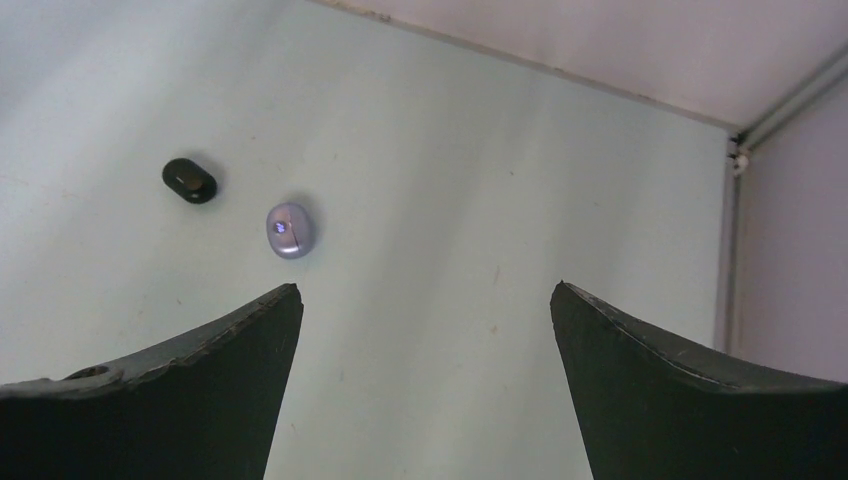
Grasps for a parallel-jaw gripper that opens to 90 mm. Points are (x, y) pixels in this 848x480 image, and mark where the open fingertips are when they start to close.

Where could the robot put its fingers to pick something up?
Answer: [[170, 202], [213, 168]]

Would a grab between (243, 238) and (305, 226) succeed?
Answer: No

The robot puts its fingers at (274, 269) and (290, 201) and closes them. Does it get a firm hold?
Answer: Yes

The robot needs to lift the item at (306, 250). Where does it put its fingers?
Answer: [[260, 239], [322, 229]]

